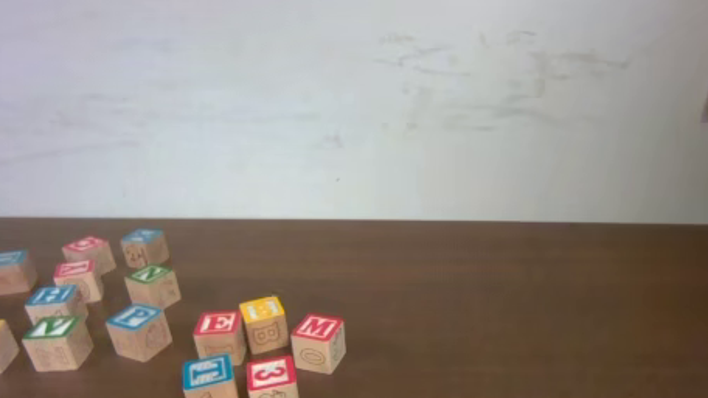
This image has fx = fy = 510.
Input: Is it wrong to say that the wooden cube seen at 208,373 sits left of the wooden block seen at 319,333 from the camera's point of view?
Output: no
Input: Does a push to the right in the image carry the wooden cube seen at 208,373 away from or toward the wooden block seen at 319,333?
Output: toward
